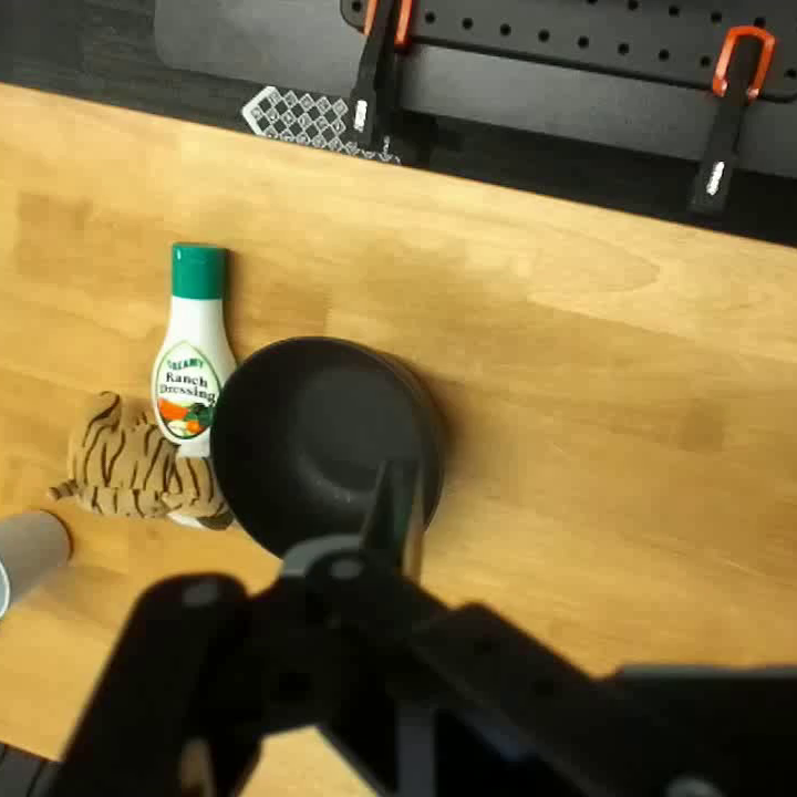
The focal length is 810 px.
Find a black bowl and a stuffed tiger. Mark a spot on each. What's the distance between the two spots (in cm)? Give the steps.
Black bowl: at (328, 413), depth ~ 61.5 cm
Stuffed tiger: at (131, 479), depth ~ 58.6 cm
Offset in the image plane ~ 14.4 cm
Depth offset = 61.5 - 58.6 = 2.9 cm
Total distance = sqrt(offset in the image plane**2 + depth offset**2) = sqrt(14.4**2 + 2.9**2) = 14.7 cm
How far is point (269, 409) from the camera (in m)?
0.607
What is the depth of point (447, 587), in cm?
63.2
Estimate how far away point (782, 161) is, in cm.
51.2
